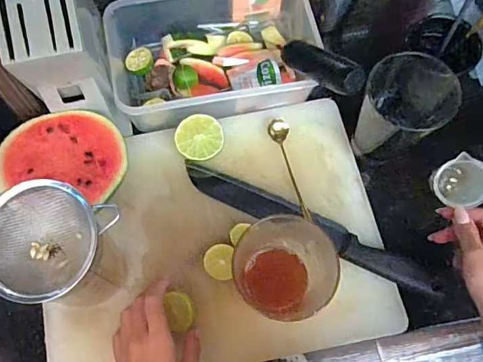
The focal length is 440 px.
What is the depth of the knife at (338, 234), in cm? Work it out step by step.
Edge pixels: (187, 169), (437, 286)
Physical size parallel to the image plane ≈ 32.4 cm
Size in the image = sqrt((437 - 187)^2 + (286 - 169)^2) = 276 px
Depth = focal length * physical size / size in the image = 440 * 32.4 / 276 = 51.7 cm
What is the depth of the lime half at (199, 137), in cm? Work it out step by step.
Edge pixels: (173, 137), (224, 137)
Physical size parallel to the image plane ≈ 6.2 cm
Size in the image = 224 - 173 = 51 px
Depth = focal length * physical size / size in the image = 440 * 6.2 / 51 = 53.5 cm
